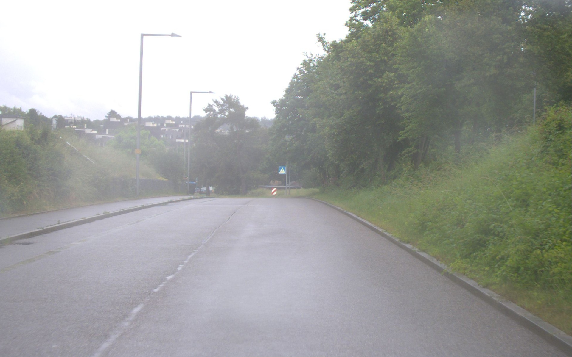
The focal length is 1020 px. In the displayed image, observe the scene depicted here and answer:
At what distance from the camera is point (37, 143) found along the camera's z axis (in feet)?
104

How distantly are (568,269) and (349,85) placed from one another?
47.7m

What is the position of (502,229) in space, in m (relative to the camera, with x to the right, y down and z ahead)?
(3.04, 0.75, 14.19)

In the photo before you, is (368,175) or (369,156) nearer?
(369,156)

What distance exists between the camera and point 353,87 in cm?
4961

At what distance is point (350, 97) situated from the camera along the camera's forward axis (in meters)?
47.2

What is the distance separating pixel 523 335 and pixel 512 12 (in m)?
23.5

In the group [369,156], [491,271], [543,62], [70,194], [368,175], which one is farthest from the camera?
[368,175]

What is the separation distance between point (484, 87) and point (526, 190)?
67.9 feet

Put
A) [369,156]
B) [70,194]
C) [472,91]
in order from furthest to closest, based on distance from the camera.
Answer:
1. [369,156]
2. [472,91]
3. [70,194]

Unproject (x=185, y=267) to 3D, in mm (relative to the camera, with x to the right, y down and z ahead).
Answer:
(-1463, 1365, 15107)

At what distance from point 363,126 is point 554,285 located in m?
37.7

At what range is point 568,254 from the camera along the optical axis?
34.9ft

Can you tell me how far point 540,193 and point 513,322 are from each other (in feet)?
12.1

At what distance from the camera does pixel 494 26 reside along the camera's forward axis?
105 feet

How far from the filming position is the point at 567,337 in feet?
27.8

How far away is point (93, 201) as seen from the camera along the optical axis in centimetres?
3619

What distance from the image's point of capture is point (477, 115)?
41.0m

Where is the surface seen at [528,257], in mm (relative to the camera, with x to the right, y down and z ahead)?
(2680, 899, 11210)

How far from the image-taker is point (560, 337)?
8444 millimetres

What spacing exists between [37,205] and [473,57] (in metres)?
14.6

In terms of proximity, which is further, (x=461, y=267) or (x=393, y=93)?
(x=393, y=93)

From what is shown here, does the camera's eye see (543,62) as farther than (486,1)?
No
